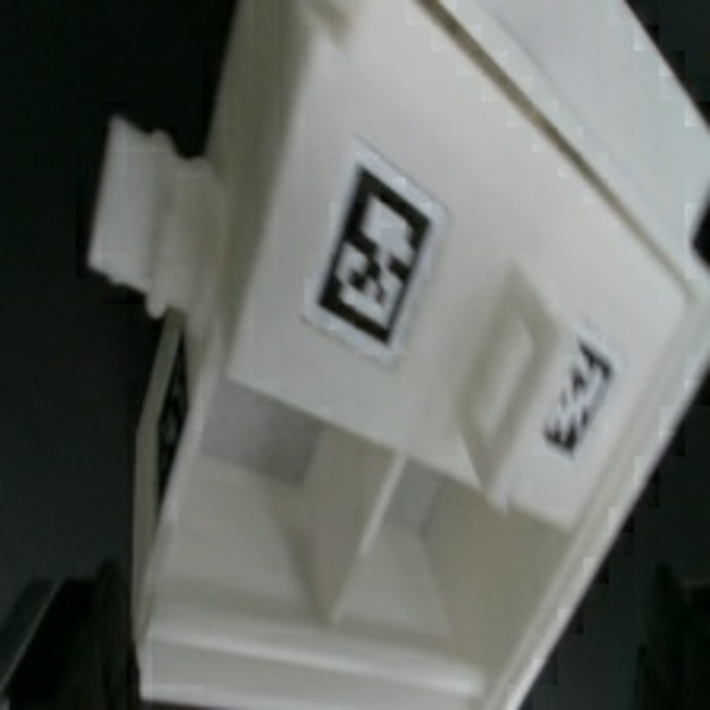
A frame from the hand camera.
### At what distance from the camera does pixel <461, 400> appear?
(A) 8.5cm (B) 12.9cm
B

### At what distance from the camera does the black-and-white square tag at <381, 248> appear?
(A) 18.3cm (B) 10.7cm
B

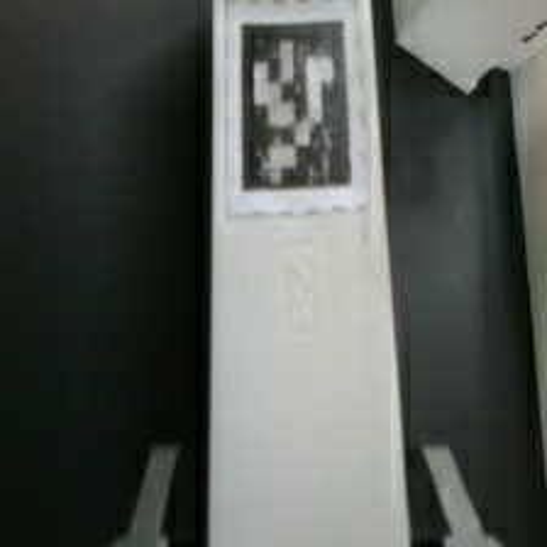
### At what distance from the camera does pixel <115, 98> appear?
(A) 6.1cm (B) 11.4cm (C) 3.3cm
B

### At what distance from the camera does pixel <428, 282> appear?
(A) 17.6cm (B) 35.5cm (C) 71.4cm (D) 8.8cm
A

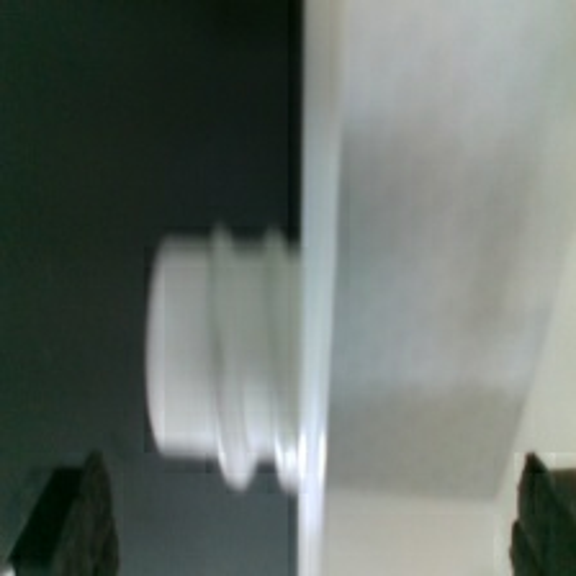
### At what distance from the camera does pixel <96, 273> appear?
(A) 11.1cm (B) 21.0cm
A

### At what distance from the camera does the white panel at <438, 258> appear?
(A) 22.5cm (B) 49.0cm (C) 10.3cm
C

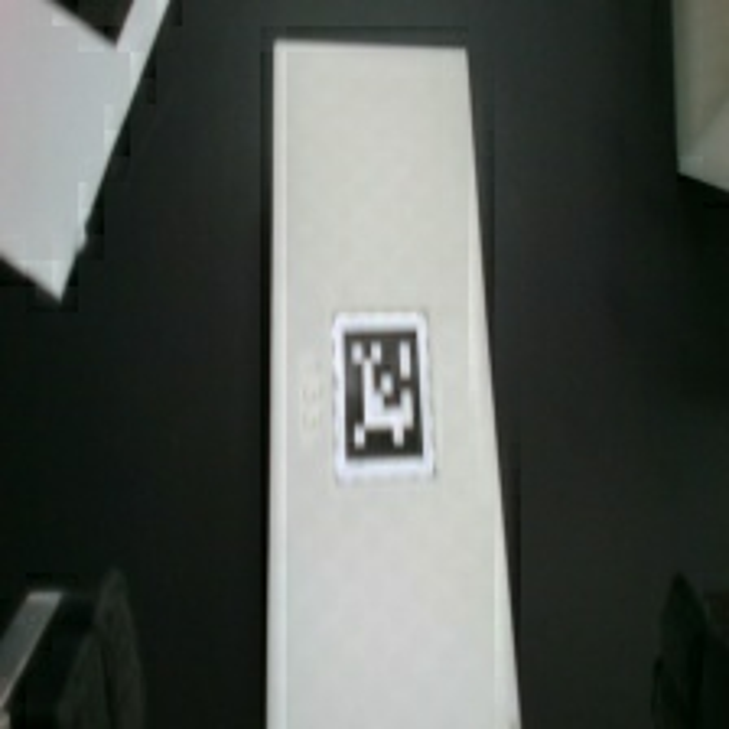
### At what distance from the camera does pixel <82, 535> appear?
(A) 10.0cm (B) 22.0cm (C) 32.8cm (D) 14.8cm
D

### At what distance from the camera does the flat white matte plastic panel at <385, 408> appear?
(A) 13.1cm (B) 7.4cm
A

